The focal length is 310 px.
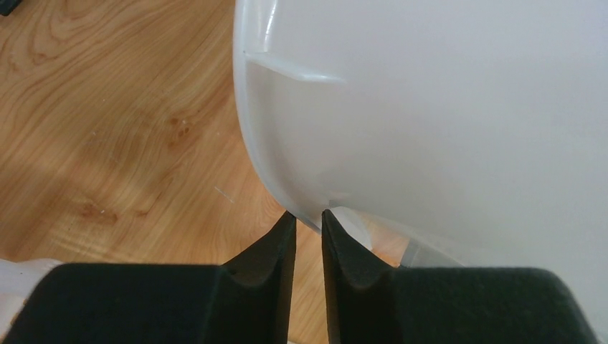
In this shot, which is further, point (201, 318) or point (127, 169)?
point (127, 169)

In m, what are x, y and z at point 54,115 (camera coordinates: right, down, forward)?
(-0.180, -0.042, 0.216)

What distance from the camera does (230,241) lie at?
0.28 meters

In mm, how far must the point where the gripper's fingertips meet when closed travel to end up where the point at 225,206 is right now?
142

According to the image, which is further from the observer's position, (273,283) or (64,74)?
(64,74)

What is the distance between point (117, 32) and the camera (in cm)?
22.4

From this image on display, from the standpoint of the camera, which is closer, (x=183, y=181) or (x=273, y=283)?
(x=273, y=283)

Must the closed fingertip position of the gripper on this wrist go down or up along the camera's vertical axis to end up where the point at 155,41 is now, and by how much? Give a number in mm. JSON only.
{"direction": "up", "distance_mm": 121}

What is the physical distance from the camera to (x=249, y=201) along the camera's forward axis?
0.28 metres

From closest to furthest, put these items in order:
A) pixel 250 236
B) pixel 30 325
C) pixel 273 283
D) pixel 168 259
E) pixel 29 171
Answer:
pixel 30 325 < pixel 273 283 < pixel 29 171 < pixel 168 259 < pixel 250 236

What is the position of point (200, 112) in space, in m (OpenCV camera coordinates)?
(-0.089, -0.052, 0.253)

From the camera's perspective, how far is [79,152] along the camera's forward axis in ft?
0.74

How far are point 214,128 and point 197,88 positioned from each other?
0.03 metres

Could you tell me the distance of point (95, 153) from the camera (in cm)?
22.9

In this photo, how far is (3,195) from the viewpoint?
21.1cm

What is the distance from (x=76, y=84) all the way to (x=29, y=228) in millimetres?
109

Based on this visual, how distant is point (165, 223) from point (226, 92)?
11.9 cm

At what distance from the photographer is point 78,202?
22.8cm

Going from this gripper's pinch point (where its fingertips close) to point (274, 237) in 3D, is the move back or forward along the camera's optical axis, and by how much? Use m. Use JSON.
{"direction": "back", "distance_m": 0.044}

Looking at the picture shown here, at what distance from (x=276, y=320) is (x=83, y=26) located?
0.25 meters

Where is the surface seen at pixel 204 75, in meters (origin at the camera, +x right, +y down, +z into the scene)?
(-0.085, -0.081, 0.250)

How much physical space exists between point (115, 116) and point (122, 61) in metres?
0.04

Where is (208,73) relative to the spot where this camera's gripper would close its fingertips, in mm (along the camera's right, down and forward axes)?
(-82, -101, 102)

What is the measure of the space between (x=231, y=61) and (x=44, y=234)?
0.19 m

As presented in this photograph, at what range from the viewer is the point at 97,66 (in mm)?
222

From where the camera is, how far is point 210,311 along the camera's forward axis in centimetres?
3.4

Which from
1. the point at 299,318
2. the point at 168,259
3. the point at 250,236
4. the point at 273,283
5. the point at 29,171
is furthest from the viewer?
the point at 299,318
